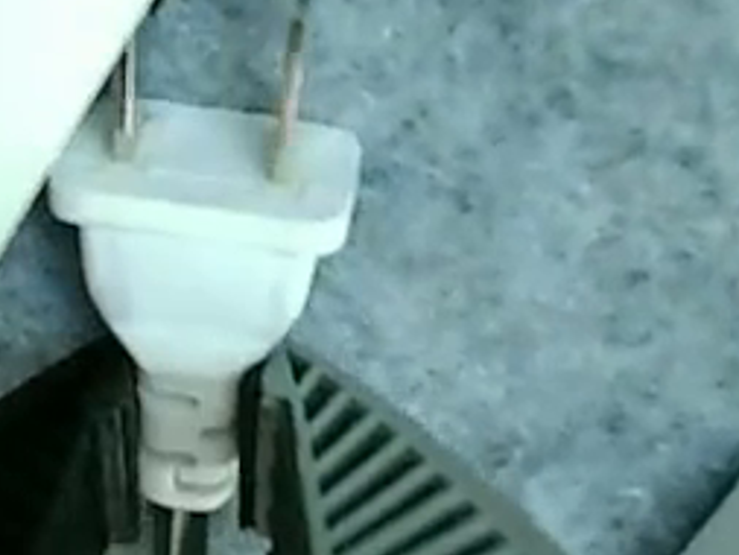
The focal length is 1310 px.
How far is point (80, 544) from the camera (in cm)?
10.9
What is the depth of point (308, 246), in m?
0.101
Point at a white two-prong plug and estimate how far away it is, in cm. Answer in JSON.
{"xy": [205, 214], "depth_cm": 9.9}
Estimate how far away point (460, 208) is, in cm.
10.7
